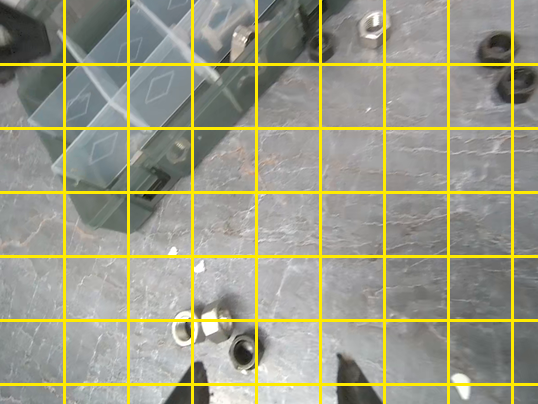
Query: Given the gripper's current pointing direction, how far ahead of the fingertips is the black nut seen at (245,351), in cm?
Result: 9.1 centimeters
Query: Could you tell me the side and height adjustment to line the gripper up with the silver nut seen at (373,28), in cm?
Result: right 8.9 centimeters, up 9.4 centimeters
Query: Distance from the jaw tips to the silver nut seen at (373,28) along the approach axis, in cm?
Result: 22.8 centimeters
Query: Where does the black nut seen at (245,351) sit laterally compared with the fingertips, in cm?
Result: left 1.6 centimeters
